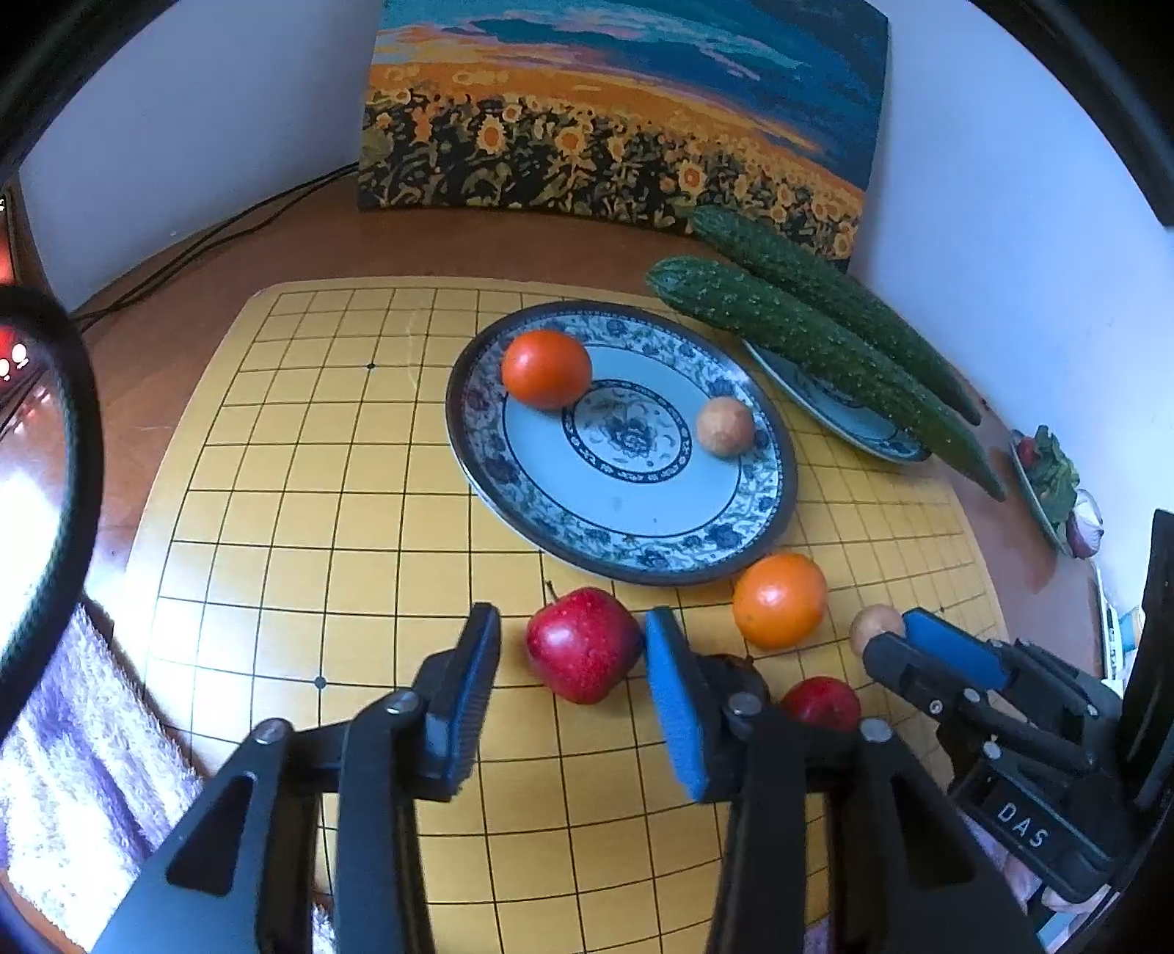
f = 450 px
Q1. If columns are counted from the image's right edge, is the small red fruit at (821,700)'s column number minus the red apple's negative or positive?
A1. negative

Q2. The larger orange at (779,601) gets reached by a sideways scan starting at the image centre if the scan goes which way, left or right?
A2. right

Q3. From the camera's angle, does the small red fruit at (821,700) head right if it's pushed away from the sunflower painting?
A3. yes

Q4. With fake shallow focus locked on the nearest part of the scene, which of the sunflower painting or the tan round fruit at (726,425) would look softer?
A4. the sunflower painting

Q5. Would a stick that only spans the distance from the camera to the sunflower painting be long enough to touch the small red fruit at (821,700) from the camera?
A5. yes

